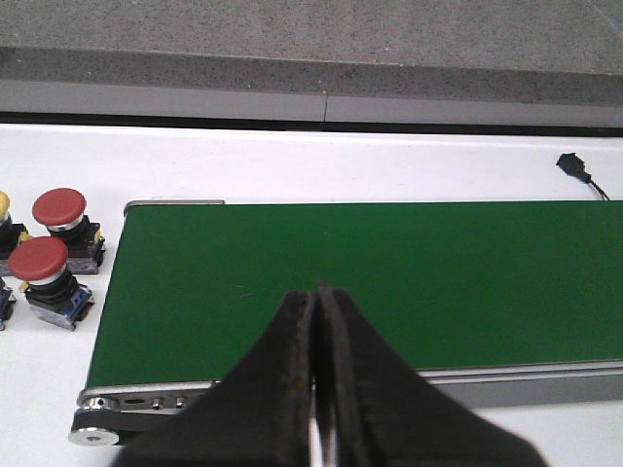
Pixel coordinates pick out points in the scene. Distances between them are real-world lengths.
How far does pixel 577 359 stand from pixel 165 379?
26.9 cm

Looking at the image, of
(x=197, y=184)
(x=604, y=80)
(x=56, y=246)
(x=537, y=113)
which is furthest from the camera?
(x=537, y=113)

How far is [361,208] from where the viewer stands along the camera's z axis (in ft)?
1.324

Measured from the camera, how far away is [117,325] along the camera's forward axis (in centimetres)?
31.4

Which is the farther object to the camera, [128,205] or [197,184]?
[197,184]

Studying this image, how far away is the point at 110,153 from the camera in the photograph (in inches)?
20.56

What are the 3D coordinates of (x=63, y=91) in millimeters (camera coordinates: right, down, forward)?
(-272, -132, 527)

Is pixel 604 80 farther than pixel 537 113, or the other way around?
pixel 537 113

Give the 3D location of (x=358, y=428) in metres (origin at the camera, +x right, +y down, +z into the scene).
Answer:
(0.006, 0.028, 0.063)

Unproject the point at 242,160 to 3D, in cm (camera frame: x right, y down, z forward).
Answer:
(-7.8, -5.8, 53.4)

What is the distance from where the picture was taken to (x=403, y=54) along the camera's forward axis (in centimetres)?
52.7

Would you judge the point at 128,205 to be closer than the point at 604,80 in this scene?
Yes

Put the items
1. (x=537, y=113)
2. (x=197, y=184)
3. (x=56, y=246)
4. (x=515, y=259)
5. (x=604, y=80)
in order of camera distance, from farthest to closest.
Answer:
(x=537, y=113) → (x=604, y=80) → (x=197, y=184) → (x=515, y=259) → (x=56, y=246)

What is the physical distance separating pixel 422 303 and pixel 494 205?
0.422 ft

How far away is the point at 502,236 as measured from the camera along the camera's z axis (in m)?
0.393

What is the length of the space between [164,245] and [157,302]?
0.161 ft

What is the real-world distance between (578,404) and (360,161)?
0.310 m

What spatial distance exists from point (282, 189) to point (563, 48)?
372 millimetres

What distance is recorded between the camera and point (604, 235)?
1.317ft

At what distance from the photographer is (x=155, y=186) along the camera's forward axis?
0.495 m

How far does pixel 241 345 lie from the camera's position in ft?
1.023

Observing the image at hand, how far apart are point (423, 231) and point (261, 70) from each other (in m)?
0.252

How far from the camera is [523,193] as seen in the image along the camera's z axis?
53.4 cm
